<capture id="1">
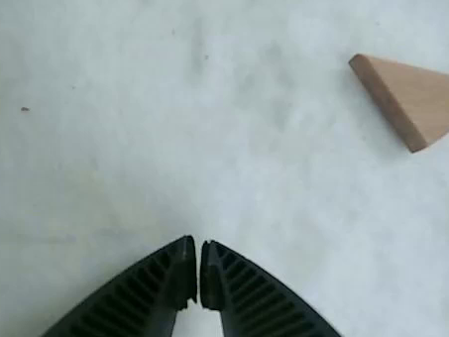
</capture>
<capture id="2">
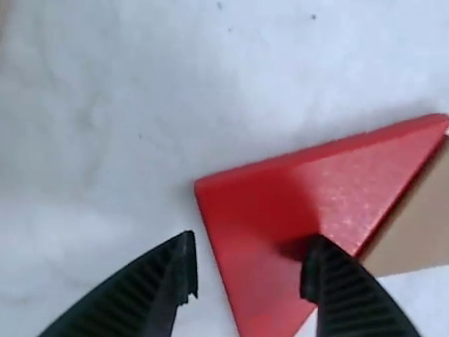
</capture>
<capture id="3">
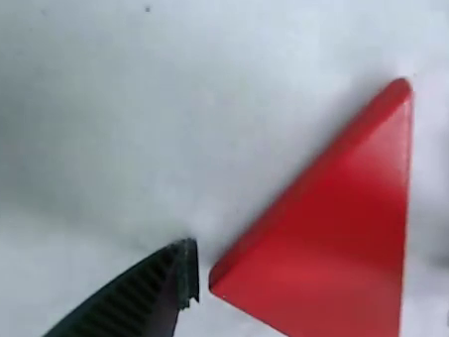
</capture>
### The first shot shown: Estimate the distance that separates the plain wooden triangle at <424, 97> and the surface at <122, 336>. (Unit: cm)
~12.2 centimetres

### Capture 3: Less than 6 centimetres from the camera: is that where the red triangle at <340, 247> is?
nope

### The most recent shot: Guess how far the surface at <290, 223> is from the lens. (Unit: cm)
The camera is 11.5 centimetres from the surface at <290, 223>.

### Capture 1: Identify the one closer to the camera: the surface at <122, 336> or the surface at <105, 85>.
It's the surface at <122, 336>.

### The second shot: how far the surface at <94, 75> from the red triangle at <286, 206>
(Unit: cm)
It's about 6.6 centimetres.

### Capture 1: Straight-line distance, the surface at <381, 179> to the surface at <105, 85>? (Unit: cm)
9.8 centimetres or so.

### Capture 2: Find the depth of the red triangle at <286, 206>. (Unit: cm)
Roughly 12.9 centimetres.

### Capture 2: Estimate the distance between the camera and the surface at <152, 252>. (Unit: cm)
Maybe 11.9 centimetres.

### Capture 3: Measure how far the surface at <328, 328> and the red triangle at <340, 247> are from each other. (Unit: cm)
That's roughly 2.8 centimetres.

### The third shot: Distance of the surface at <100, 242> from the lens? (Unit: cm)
Estimated at 13.3 centimetres.

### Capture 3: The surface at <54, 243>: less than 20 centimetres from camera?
yep

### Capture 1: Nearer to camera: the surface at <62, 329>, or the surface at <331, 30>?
The surface at <62, 329> is the nearer one.

